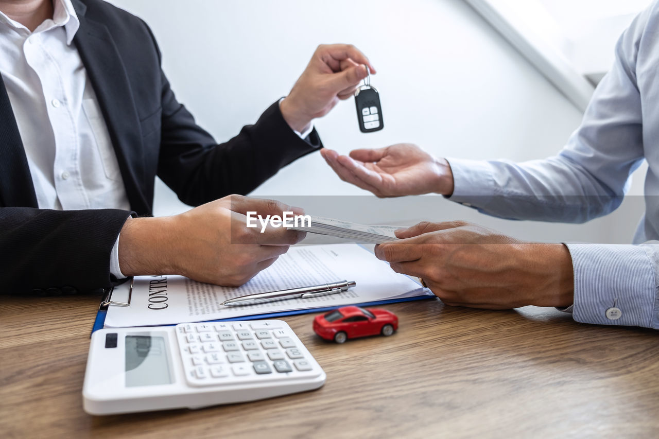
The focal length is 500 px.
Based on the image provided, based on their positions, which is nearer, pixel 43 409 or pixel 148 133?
pixel 43 409

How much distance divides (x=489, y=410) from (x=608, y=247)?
33 cm

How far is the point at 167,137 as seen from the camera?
1.20 m

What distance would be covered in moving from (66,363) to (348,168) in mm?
646

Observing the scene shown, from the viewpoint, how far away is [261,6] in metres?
1.34

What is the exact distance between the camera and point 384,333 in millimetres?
504

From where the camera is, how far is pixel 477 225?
64 cm

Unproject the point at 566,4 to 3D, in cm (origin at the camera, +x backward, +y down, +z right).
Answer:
(-169, -73, 81)

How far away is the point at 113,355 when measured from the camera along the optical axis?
404 mm

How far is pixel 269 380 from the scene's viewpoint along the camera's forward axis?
15.2 inches

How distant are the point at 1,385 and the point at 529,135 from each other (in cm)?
177

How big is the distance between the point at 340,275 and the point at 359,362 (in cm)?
25

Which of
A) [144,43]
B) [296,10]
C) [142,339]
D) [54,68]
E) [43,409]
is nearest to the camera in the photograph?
[43,409]

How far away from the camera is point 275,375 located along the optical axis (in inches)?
15.3

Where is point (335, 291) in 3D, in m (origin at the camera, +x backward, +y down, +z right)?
(-0.62, 0.09, 0.01)

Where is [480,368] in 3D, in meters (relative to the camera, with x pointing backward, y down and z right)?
(-0.44, 0.13, 0.13)

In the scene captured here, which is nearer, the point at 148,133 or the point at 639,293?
the point at 639,293

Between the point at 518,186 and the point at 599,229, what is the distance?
1071 mm

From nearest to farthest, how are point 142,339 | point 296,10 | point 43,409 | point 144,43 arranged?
point 43,409, point 142,339, point 144,43, point 296,10

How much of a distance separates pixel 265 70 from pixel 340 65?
0.44 metres

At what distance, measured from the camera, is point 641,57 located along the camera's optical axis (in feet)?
3.00

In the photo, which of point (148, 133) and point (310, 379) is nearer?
point (310, 379)

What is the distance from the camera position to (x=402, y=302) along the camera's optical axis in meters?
0.61
